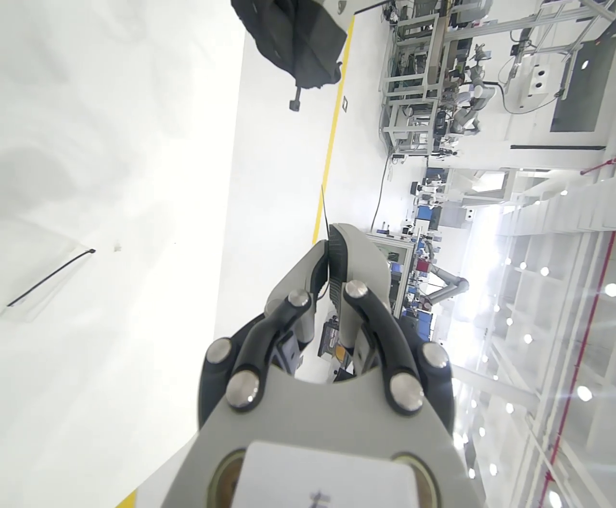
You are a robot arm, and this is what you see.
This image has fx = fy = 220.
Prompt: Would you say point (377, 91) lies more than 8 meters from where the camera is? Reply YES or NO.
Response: NO

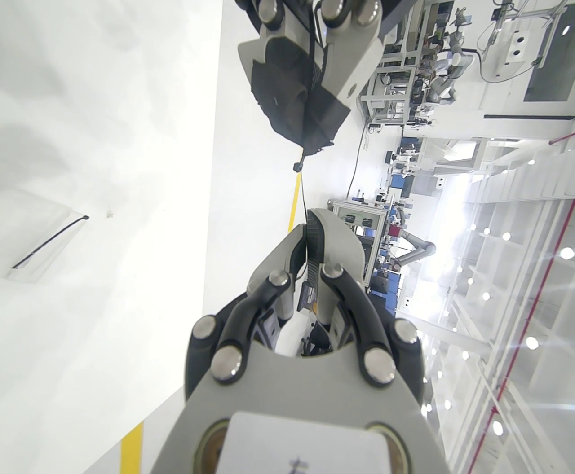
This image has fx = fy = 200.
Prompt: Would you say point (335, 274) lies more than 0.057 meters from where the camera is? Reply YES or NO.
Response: YES

